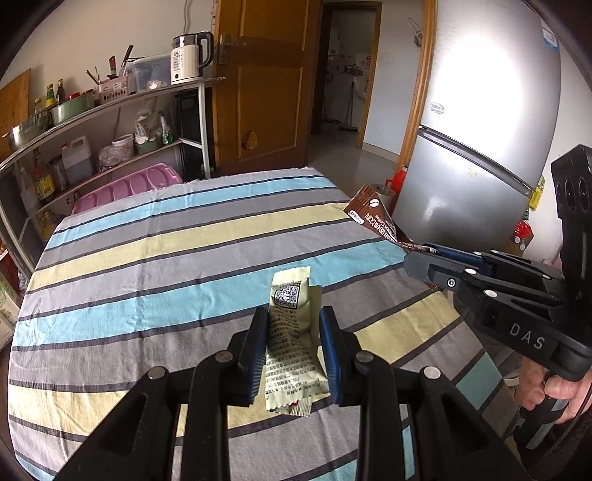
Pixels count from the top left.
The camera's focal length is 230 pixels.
which farther the point at (285, 138) or the point at (372, 252): The point at (285, 138).
sensor-to-point at (301, 157) distance: 5.4 feet.
the point at (353, 128) camera range: 10.4 feet.
